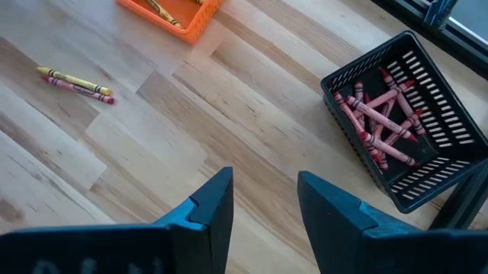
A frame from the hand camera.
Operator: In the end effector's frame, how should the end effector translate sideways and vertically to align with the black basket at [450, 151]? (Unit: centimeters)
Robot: Right by 21.7 centimeters; down by 5.6 centimeters.
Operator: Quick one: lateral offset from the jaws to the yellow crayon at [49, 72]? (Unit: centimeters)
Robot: Left by 25.2 centimeters.
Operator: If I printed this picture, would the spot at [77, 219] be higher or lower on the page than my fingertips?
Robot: Lower.
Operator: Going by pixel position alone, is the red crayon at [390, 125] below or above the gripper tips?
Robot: Above.
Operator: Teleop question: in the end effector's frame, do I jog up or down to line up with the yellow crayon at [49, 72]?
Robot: Up.
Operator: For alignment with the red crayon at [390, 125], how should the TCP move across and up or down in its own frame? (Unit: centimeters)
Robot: Right by 14.6 centimeters; down by 2.7 centimeters.
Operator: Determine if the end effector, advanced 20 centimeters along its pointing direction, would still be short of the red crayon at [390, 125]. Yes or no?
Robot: No.
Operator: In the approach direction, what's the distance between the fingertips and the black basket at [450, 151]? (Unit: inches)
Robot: 6.2 inches.
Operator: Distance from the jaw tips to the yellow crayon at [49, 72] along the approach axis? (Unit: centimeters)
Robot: 21.0 centimeters.
